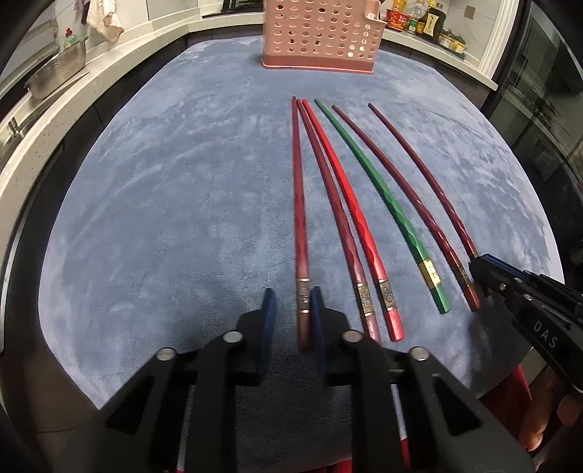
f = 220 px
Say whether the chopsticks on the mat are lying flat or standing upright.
The chopsticks are lying flat.
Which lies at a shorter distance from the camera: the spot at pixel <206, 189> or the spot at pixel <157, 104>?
The spot at pixel <206, 189>.
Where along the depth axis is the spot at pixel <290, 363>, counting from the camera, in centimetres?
Approximately 11 centimetres.
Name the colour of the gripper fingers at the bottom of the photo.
The gripper fingers are black.
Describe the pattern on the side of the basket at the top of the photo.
Rows of small holes
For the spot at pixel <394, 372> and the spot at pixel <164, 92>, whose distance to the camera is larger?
The spot at pixel <164, 92>.
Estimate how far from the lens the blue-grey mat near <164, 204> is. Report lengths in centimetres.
Approximately 15 centimetres.
